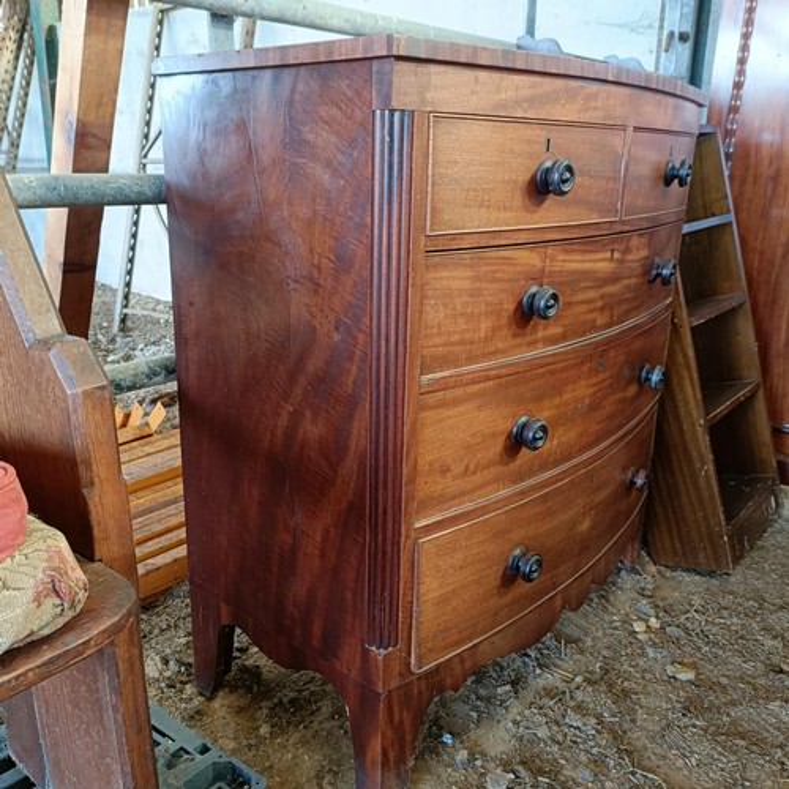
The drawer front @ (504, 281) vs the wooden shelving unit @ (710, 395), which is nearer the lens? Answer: the drawer front
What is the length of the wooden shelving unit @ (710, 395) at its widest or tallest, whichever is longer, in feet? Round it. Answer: 4 feet
